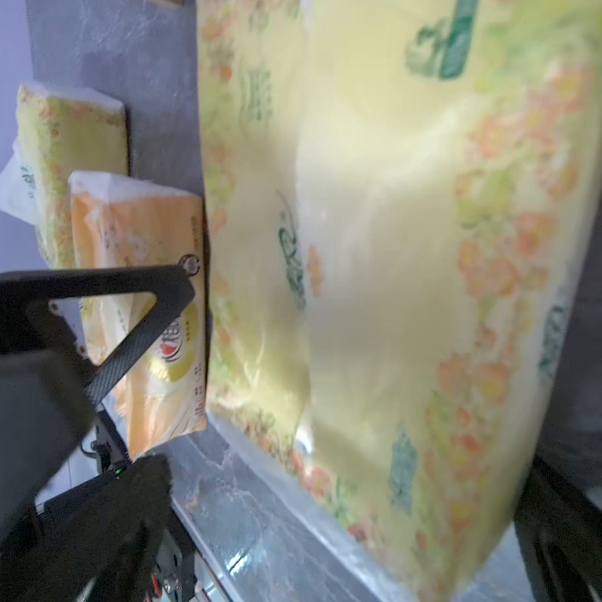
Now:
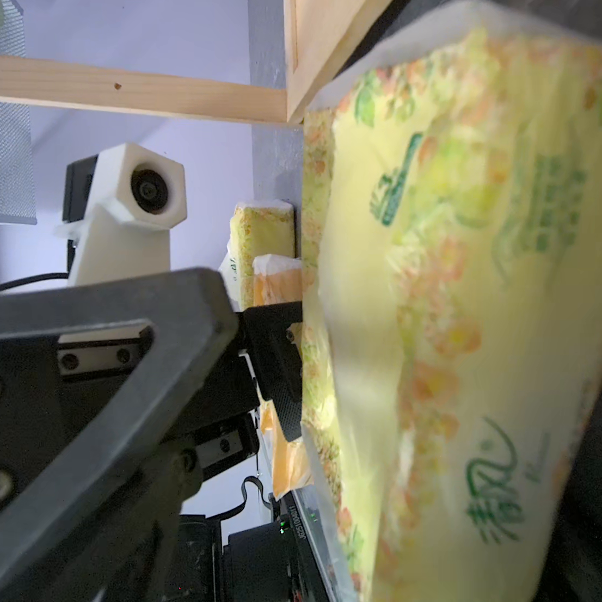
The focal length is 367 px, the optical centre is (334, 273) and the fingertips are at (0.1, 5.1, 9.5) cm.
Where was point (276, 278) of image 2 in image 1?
[125, 208]
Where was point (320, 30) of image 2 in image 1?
out of view
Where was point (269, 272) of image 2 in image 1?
[113, 198]
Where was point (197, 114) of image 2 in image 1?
out of view
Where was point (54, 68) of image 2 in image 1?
out of view
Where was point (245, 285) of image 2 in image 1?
[55, 207]
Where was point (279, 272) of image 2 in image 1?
[128, 199]
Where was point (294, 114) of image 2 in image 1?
out of view
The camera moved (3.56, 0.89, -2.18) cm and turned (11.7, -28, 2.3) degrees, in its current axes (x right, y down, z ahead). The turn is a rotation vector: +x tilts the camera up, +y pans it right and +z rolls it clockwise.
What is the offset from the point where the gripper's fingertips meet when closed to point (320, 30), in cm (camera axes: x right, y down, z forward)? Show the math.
Match in image 1: out of view, so can't triangulate
Estimated depth ≈ 15.8 cm
Right of the camera ≈ -0.6 cm
Down from the camera ≈ -9.8 cm
From the fingertips = (right, down, depth) - fingertips = (-0.6, -9.8, 15.8) - (0.1, 5.1, 9.5) = (-0.7, -14.9, 6.3) cm
Between the fingers? no
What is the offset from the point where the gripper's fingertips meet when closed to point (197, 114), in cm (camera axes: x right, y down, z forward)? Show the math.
Match in image 1: out of view, so can't triangulate
Estimated depth ≈ 20.7 cm
Right of the camera ≈ -7.8 cm
Down from the camera ≈ -8.4 cm
From the fingertips = (right, down, depth) - fingertips = (-7.8, -8.4, 20.7) - (0.1, 5.1, 9.5) = (-7.9, -13.5, 11.2) cm
Between the fingers? no
